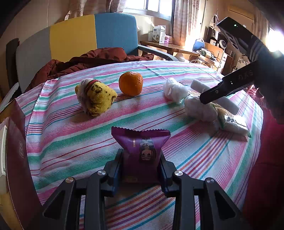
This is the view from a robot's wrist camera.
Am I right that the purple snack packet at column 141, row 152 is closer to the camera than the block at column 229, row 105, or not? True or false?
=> True
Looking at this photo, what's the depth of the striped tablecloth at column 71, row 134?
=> 0.133m
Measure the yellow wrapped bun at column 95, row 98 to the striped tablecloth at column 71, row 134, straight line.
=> 0.063m
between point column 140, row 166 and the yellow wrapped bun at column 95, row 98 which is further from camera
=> The yellow wrapped bun at column 95, row 98
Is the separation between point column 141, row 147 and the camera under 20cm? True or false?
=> True
